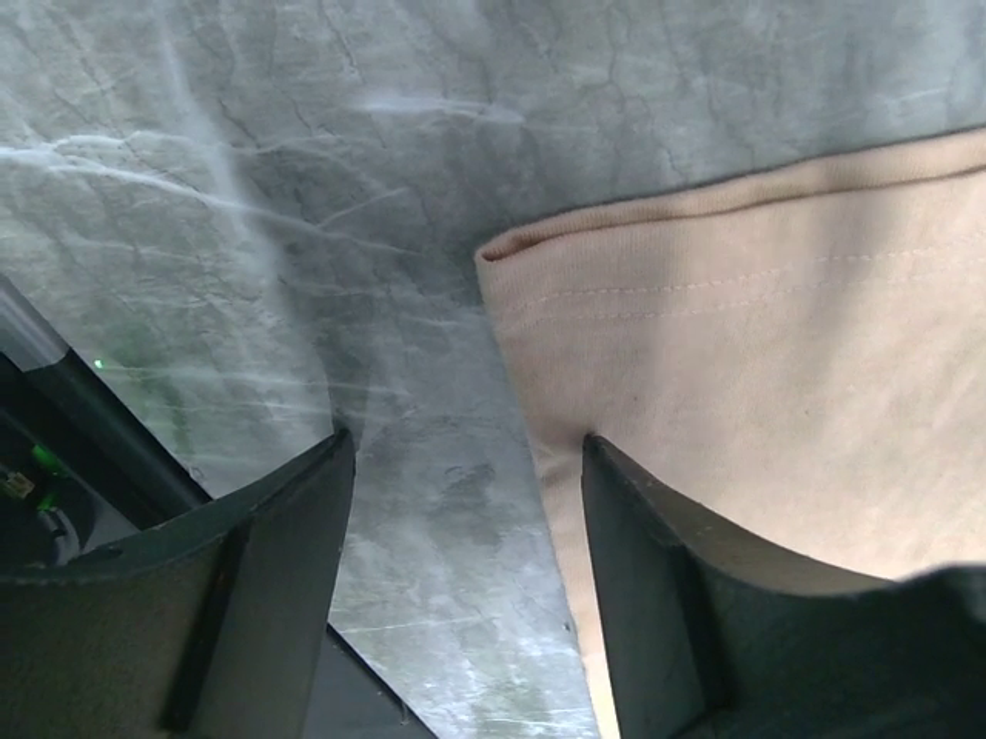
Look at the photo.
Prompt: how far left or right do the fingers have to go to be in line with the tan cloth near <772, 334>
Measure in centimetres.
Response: Right 6.7 cm.

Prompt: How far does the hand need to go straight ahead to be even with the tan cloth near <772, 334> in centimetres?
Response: 0.9 cm.

